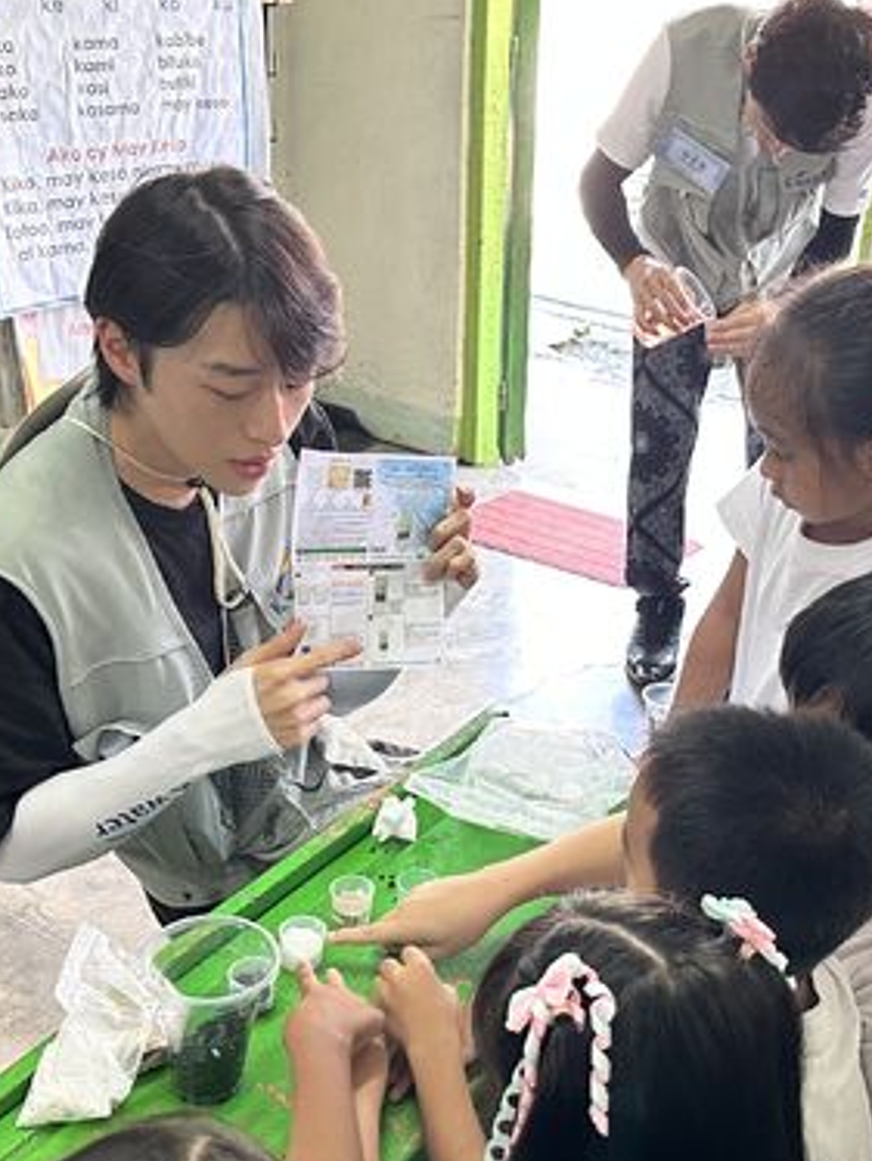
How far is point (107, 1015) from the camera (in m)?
1.320
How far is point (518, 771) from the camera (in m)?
1.861
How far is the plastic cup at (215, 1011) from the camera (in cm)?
137.4
